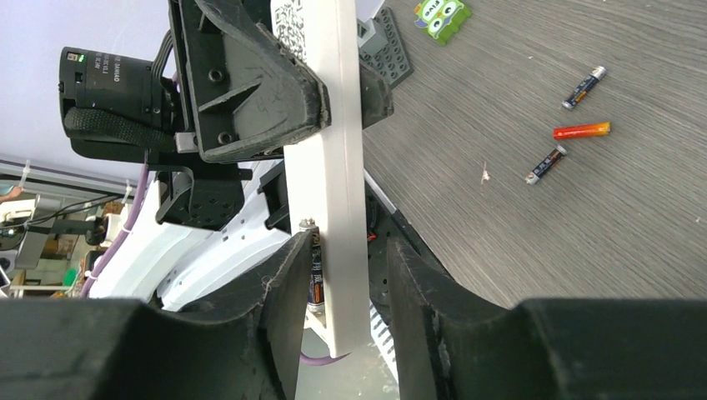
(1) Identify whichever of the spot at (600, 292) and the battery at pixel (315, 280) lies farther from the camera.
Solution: spot at (600, 292)
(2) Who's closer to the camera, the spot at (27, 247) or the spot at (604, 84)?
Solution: spot at (604, 84)
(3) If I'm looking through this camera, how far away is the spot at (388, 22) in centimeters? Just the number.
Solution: 51.1
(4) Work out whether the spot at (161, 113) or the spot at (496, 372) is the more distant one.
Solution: spot at (161, 113)
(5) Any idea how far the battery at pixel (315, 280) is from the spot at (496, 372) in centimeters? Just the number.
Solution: 10.4
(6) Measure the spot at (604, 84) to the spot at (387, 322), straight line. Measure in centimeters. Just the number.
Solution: 32.2
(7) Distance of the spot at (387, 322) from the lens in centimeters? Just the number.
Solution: 42.1
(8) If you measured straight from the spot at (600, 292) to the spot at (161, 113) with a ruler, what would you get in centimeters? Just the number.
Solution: 35.3
